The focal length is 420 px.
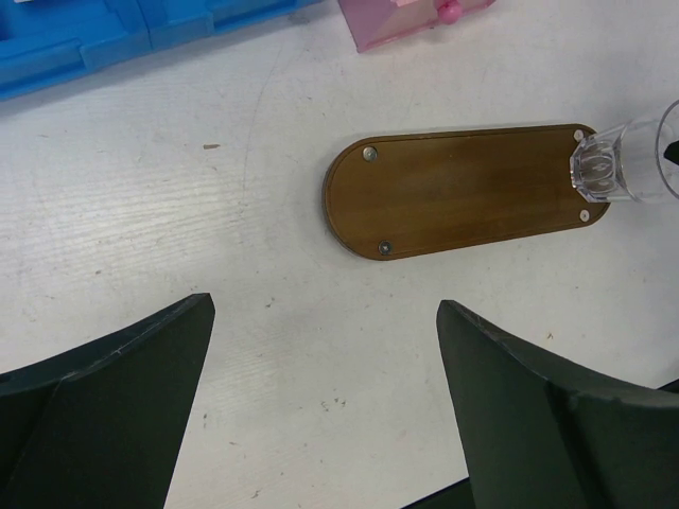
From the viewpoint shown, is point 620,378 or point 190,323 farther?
point 620,378

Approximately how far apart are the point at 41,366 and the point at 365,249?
0.866 ft

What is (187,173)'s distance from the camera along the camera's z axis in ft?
1.034

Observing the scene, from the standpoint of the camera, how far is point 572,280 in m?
0.438

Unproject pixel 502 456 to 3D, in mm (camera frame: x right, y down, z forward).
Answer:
(36, 43, 90)

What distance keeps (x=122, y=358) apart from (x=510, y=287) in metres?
0.390

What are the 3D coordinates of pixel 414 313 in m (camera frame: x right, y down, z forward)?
(0.070, 0.049, 0.379)

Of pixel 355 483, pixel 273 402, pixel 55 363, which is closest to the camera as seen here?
pixel 55 363

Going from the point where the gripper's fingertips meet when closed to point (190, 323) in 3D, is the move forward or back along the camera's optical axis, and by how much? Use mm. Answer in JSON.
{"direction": "back", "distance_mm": 20}

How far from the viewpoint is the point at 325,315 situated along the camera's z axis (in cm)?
35.2

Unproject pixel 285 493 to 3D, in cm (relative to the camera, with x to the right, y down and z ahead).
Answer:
(-4.3, 19.5, 34.5)

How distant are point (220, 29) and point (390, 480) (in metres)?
0.396

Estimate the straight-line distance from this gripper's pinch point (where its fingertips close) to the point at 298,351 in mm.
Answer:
207

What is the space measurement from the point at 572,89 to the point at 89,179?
46.1 cm

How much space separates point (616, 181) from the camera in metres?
0.362

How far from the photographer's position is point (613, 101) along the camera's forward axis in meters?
0.451

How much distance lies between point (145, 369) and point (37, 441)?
1.39 inches

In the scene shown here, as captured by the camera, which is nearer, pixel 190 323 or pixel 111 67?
pixel 190 323

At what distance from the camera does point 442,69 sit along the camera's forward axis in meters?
0.383

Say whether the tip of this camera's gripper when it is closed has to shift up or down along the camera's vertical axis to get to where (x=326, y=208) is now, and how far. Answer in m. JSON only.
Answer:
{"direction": "up", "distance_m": 0.056}

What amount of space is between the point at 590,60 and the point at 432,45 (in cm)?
19.3

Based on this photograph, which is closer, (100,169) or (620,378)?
(100,169)

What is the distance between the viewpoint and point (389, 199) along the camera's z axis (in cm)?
33.9

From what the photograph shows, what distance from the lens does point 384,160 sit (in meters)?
0.337

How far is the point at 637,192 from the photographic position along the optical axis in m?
0.352

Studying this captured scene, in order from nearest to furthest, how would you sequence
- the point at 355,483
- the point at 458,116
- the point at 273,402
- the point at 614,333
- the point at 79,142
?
the point at 79,142 → the point at 273,402 → the point at 355,483 → the point at 458,116 → the point at 614,333

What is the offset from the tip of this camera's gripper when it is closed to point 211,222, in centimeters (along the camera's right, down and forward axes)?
(-9.2, -4.6, 17.2)
